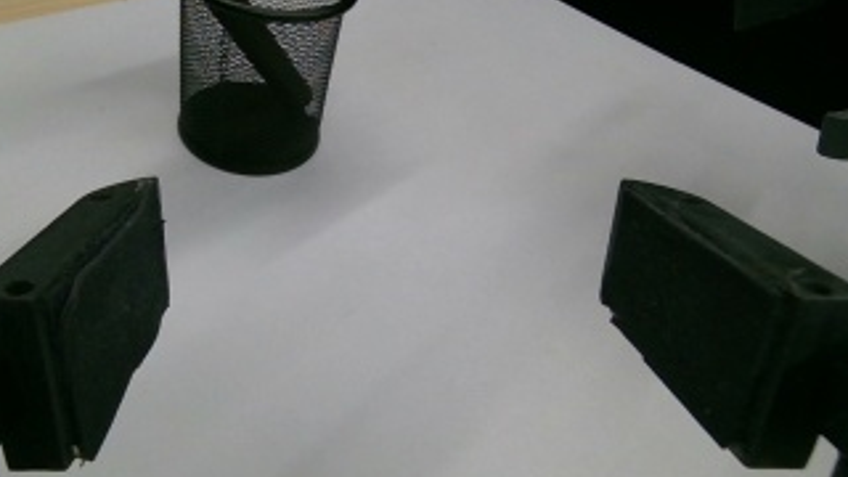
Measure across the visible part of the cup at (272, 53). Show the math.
Physical size ≈ 7.4 cm
Edges: (181, 53), (332, 53)
Size in pixels = 332 - 181 = 151 px
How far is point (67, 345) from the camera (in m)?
0.070
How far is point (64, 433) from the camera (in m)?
0.071
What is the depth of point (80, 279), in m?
0.073
